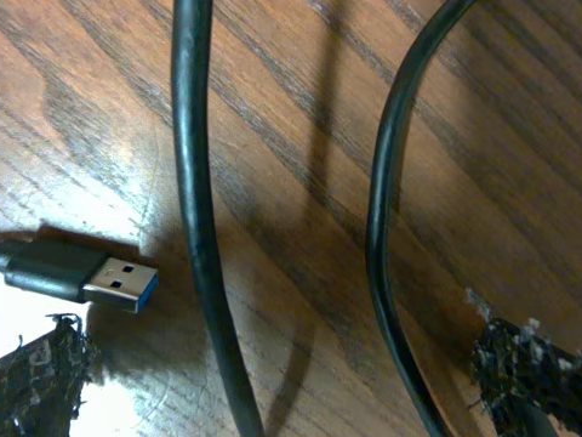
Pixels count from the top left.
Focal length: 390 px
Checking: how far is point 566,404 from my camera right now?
roughly 0.070 m

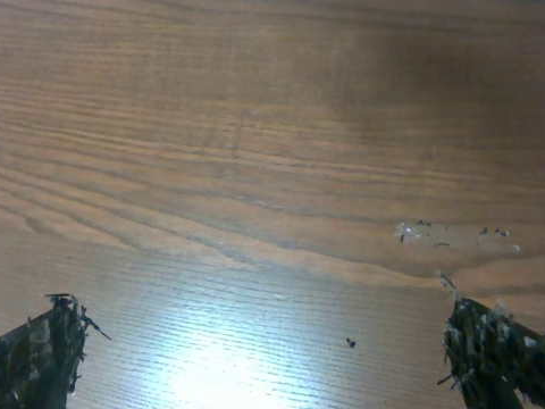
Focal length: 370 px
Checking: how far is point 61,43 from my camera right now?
roughly 0.311 m

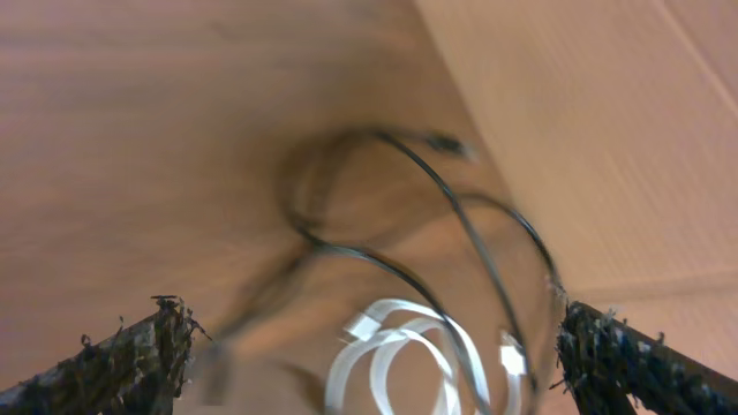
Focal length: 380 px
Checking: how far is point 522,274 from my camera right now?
roughly 0.317 m

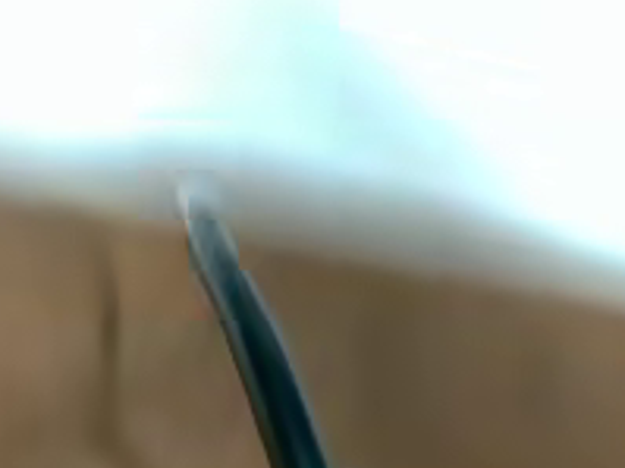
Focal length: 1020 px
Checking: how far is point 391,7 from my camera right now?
roughly 0.447 m

